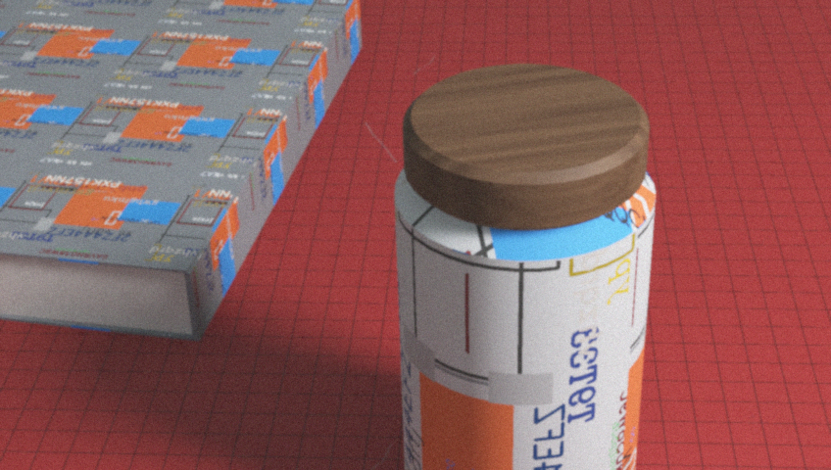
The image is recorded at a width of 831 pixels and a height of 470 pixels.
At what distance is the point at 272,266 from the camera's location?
49.7 centimetres

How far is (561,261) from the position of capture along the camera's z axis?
0.322 metres

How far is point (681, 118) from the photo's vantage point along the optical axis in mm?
578

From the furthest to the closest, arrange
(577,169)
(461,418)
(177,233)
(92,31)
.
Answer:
(92,31) → (177,233) → (461,418) → (577,169)

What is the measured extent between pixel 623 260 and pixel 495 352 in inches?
1.42

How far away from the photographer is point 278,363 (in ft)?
1.482

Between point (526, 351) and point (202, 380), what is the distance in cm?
14.4

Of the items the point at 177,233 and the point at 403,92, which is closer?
the point at 177,233

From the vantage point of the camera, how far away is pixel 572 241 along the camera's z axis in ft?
1.060

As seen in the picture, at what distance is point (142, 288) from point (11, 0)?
223 mm

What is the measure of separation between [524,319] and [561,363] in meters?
0.016

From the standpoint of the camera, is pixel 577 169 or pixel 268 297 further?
pixel 268 297

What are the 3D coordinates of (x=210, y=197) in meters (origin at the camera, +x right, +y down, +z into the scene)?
(-0.068, -0.013, 0.484)

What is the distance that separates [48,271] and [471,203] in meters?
0.193

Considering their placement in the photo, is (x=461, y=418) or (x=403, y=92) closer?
(x=461, y=418)

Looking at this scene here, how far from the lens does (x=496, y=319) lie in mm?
331

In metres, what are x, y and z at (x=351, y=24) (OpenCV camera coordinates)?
(-0.027, -0.089, 0.619)

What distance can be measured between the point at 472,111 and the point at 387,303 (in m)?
0.150

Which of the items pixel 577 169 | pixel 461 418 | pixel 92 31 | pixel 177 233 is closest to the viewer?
pixel 577 169

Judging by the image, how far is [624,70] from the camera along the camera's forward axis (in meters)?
0.615

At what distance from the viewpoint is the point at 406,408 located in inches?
14.69

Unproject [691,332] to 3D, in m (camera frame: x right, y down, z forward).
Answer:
(0.087, 0.031, 0.460)

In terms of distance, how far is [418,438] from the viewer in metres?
0.369
